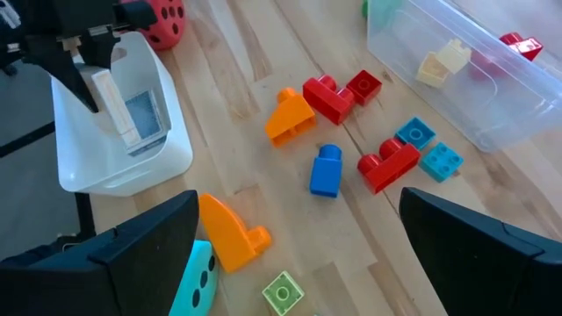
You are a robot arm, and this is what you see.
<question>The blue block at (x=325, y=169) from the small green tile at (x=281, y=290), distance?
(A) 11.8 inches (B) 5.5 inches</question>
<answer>B</answer>
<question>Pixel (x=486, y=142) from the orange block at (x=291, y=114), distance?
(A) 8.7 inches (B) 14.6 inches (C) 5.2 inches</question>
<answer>A</answer>
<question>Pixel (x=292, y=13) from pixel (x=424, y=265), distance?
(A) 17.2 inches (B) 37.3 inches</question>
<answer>A</answer>
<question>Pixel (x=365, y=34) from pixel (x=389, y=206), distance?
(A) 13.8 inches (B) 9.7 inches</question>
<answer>B</answer>
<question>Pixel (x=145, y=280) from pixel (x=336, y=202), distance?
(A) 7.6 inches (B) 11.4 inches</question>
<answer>B</answer>
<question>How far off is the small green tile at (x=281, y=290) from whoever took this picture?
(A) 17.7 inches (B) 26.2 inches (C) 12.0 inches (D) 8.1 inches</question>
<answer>C</answer>
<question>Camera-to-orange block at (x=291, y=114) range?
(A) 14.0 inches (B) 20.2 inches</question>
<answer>A</answer>
